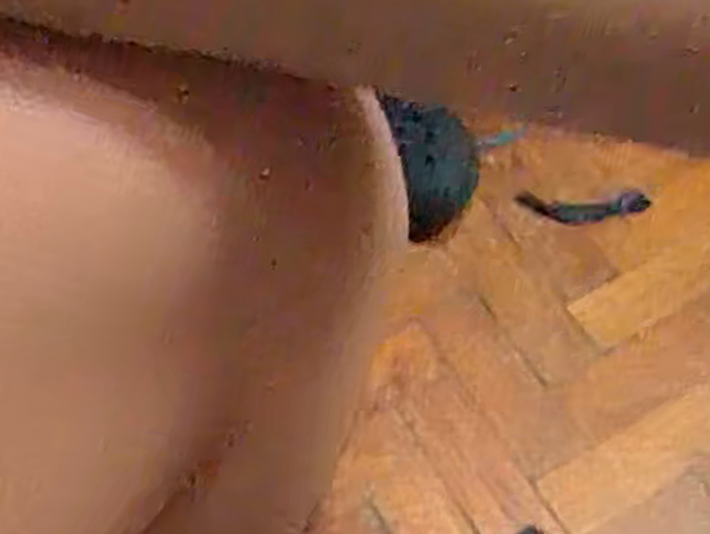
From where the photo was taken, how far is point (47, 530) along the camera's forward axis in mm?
254

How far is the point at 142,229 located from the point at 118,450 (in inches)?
2.43

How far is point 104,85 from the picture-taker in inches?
7.66

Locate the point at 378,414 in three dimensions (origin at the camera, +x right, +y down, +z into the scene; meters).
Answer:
(0.015, 0.094, 0.678)

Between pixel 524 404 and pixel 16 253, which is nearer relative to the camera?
pixel 16 253

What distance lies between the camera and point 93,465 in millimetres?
250

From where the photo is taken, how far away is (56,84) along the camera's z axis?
193 mm

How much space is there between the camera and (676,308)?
710 millimetres

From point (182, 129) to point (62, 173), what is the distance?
26 mm

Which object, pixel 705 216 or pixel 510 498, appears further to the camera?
pixel 705 216

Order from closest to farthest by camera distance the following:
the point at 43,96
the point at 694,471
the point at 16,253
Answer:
the point at 43,96 → the point at 16,253 → the point at 694,471

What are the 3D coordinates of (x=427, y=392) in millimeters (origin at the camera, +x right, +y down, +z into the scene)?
(47, 82, 689)

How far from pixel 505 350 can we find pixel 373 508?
5.71 inches

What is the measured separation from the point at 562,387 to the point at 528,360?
28 mm

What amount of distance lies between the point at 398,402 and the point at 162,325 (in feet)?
1.518

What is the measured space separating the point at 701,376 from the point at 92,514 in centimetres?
51.5

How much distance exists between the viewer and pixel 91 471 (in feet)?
0.820

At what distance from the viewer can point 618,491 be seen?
645 mm

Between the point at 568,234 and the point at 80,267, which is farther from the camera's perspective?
the point at 568,234

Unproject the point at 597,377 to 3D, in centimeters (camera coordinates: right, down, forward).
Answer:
(15.9, 7.3, 69.3)

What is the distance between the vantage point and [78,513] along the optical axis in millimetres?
254

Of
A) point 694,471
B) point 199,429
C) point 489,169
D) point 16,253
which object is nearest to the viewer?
point 16,253

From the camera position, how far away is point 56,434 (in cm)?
24.4
